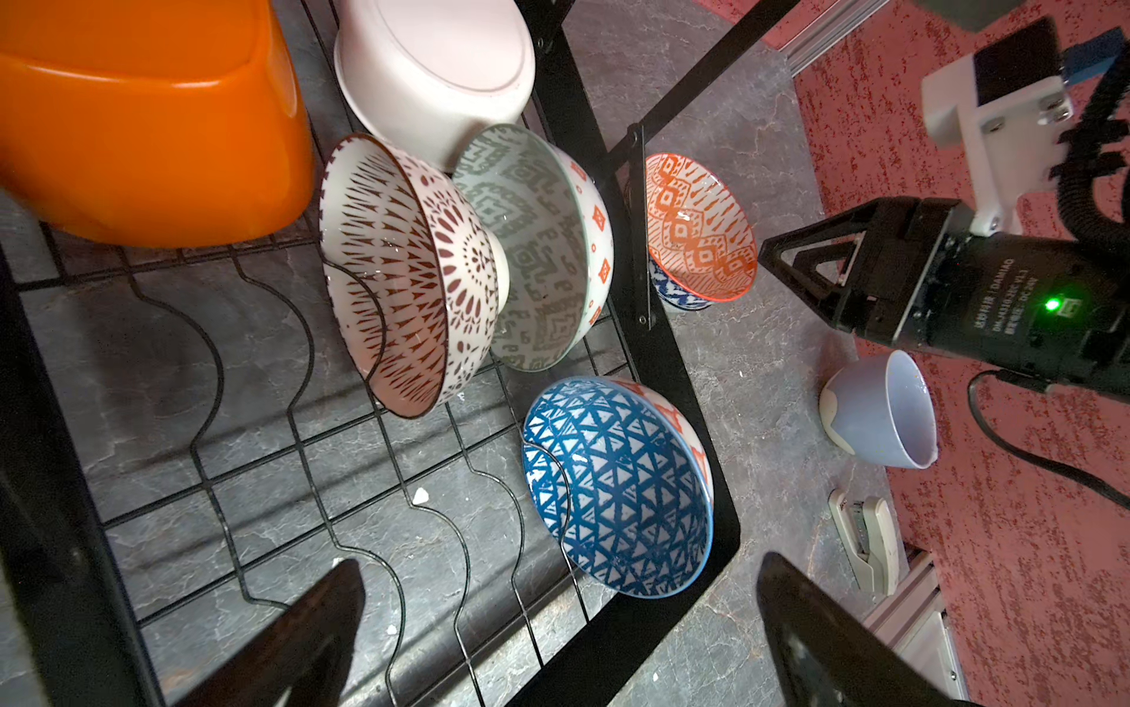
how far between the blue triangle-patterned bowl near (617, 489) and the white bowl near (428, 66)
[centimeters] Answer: 23.6cm
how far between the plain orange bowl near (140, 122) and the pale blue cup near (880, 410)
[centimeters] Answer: 54.6cm
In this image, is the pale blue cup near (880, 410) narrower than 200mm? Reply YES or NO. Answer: YES
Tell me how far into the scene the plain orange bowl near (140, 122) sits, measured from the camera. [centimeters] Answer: 12.3cm
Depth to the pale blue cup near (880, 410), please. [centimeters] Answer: 40.0cm
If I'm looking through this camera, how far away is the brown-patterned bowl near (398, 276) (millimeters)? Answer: 224mm
